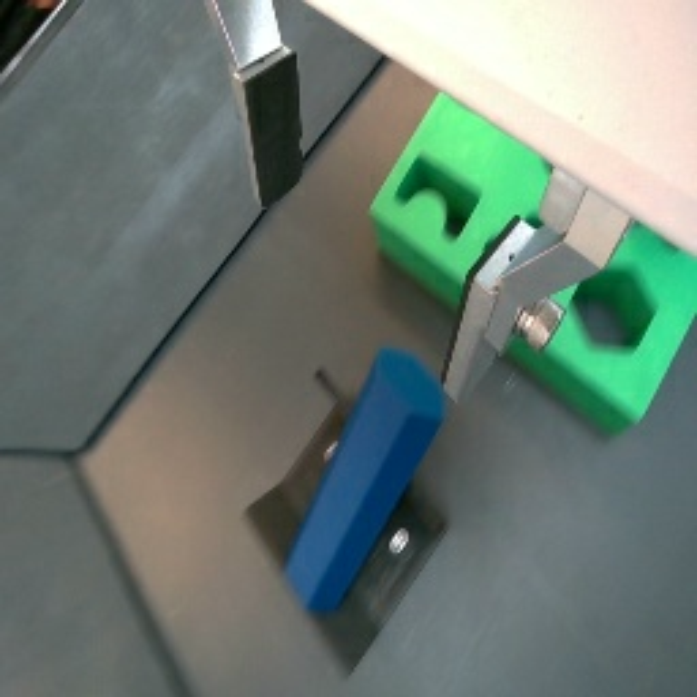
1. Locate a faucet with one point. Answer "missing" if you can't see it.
missing
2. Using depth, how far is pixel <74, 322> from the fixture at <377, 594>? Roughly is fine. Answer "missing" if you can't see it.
It comes to 33 cm.
